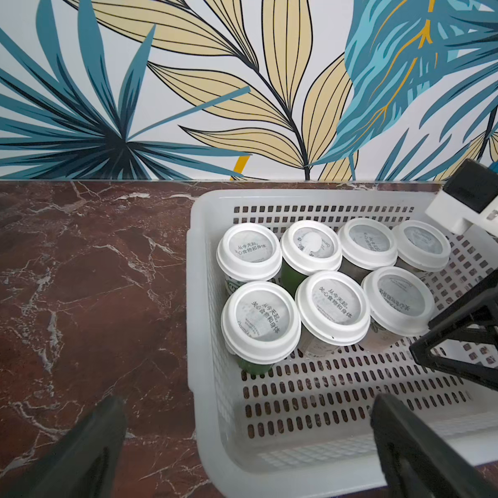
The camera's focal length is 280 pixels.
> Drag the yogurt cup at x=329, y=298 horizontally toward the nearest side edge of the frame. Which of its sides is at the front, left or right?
right
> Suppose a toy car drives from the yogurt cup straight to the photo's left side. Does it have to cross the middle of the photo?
yes
